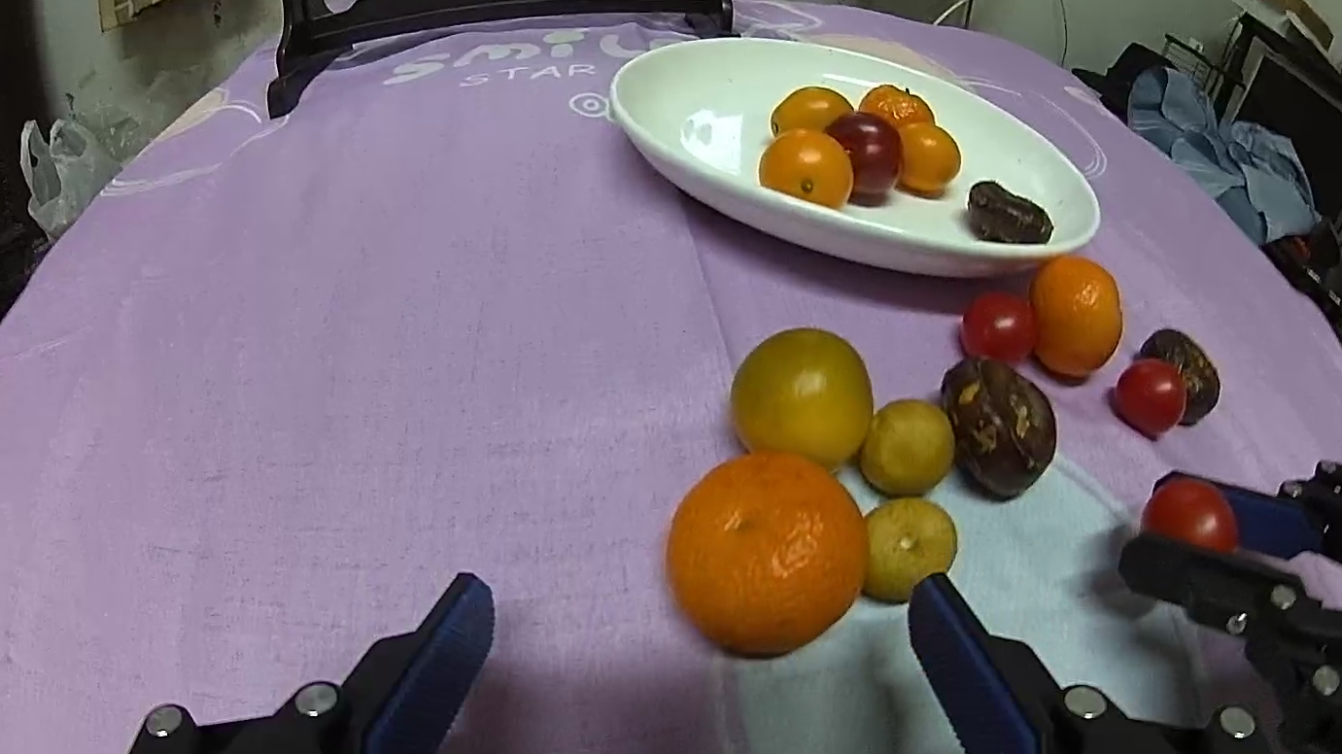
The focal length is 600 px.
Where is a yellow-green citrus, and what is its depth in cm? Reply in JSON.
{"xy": [801, 395], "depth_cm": 14.4}
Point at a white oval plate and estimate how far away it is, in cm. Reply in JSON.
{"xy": [699, 90], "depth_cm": 30.5}
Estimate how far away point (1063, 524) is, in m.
0.160
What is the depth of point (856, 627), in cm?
13.6
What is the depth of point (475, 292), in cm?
19.6
